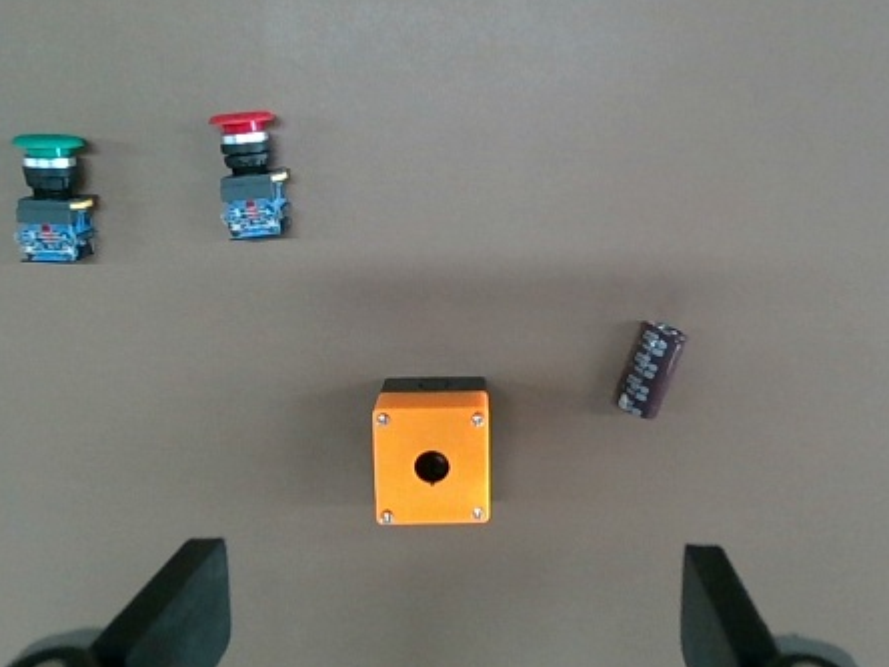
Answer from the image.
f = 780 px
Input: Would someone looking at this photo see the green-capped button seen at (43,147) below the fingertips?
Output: No.
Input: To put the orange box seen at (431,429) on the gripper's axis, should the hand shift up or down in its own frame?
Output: The gripper should go down.
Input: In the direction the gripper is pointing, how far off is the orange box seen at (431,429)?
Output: Around 12 in forward.
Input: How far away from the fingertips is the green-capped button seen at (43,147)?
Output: 17 in.
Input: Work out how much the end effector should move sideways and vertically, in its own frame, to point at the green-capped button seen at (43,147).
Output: Shift 11 in left and 4 in up.
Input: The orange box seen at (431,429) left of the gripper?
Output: yes
